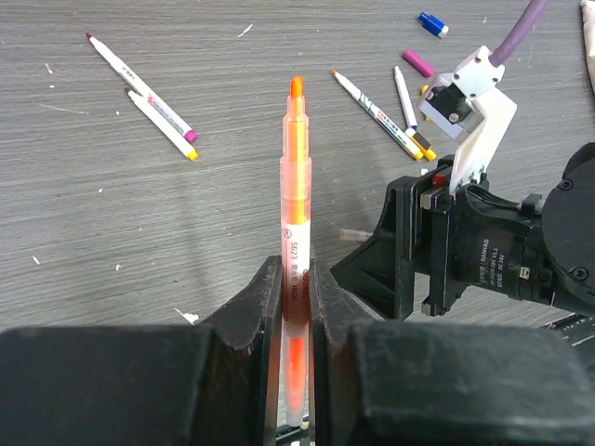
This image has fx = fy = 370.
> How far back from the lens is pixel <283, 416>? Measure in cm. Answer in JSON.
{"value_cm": 29.1}
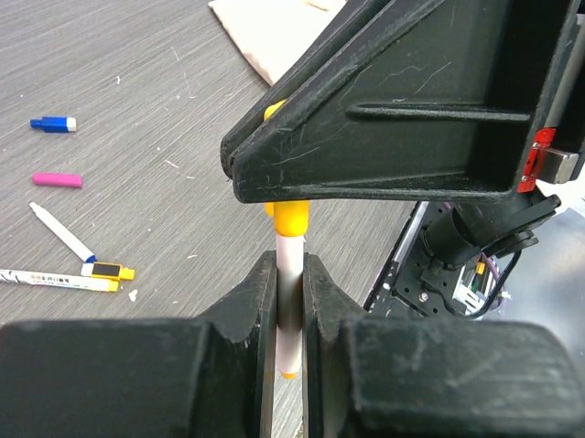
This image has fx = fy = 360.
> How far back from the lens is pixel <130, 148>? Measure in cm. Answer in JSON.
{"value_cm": 39.7}
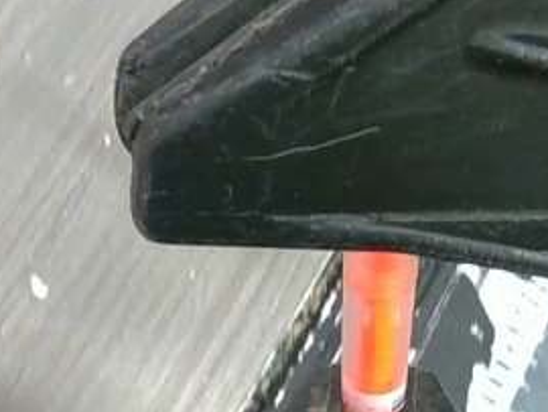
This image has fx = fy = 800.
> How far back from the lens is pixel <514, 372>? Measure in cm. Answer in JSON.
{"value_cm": 45.2}
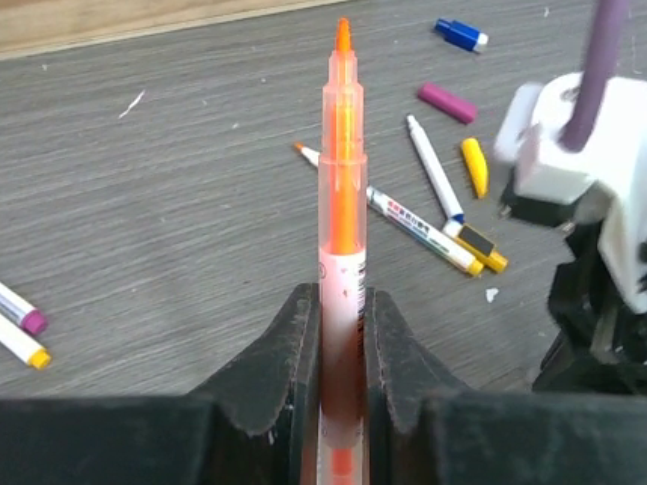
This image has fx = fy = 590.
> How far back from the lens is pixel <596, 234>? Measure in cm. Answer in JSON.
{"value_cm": 21.1}
